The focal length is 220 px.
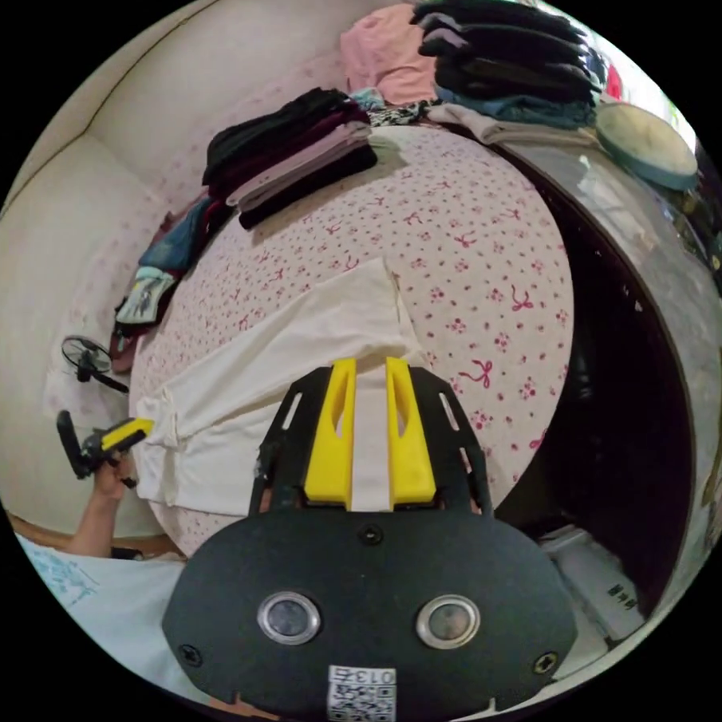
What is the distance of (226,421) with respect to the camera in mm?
261

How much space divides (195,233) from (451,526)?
761 mm

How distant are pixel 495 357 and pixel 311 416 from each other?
0.527 feet

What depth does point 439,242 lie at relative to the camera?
228 millimetres

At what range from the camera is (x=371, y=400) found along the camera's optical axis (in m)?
0.198

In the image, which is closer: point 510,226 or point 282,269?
point 510,226

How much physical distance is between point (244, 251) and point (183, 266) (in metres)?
0.268

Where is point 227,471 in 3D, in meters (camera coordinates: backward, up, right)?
(-0.239, -0.141, -0.172)

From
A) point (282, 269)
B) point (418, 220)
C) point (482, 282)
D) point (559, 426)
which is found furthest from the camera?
point (282, 269)

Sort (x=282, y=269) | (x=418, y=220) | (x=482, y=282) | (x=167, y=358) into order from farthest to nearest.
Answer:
(x=167, y=358)
(x=282, y=269)
(x=418, y=220)
(x=482, y=282)

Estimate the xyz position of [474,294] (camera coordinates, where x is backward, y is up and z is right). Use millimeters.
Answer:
(-194, 64, 108)

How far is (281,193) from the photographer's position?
0.368m

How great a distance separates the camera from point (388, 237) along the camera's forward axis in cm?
25.8

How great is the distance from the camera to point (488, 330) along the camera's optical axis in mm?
179

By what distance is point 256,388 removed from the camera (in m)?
0.255

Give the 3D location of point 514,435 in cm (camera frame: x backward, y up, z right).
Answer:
(-14.5, -5.9, 12.0)

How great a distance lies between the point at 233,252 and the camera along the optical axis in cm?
42.2

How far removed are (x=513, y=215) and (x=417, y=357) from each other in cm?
22.5

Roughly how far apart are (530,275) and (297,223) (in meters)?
0.369

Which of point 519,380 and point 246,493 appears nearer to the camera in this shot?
point 519,380

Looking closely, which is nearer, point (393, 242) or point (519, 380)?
point (519, 380)

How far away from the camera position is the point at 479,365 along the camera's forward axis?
6.82 inches

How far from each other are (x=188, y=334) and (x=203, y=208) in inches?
15.50
